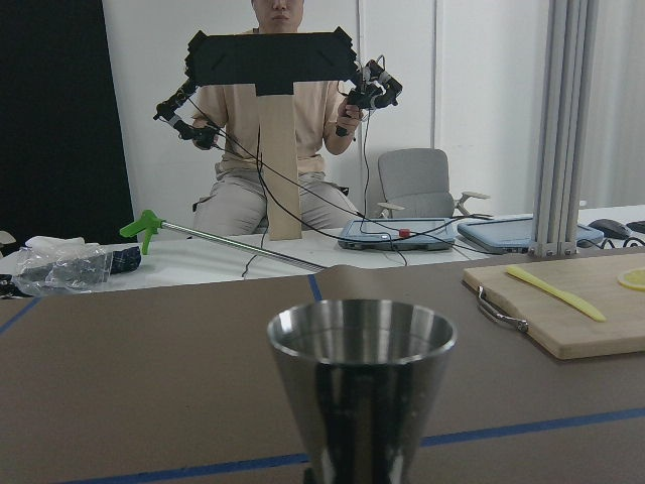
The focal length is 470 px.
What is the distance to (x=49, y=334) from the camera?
0.569 meters

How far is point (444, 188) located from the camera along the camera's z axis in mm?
2628

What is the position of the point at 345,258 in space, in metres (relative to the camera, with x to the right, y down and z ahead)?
(0.054, 0.034, 1.137)

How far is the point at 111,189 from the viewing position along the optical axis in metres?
2.341

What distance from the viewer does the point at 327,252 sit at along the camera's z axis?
119.9 centimetres

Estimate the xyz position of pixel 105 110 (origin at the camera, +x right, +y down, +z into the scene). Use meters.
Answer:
(-1.046, -0.645, 2.251)

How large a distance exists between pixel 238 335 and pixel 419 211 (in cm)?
209.6

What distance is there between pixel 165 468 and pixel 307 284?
377mm

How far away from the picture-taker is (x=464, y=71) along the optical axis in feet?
8.526

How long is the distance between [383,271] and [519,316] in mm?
239

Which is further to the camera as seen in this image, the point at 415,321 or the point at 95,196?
the point at 95,196

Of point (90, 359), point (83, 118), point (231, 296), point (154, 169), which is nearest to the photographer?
point (90, 359)

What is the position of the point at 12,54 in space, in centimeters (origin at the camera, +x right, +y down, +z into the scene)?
(-140.9, -86.1, 211.2)

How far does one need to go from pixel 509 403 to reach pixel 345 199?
126.4cm

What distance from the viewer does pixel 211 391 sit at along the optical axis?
1.427 feet

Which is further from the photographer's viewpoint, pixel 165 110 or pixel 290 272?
pixel 165 110

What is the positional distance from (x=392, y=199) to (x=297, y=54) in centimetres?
141.2

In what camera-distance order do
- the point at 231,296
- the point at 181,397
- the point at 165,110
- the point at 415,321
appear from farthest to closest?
the point at 165,110 → the point at 231,296 → the point at 181,397 → the point at 415,321

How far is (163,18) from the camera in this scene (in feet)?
7.436

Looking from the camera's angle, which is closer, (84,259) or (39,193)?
(84,259)

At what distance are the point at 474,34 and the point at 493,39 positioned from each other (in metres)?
0.118

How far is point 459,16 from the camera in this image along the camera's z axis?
2517 millimetres

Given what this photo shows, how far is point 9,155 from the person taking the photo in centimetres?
221.2
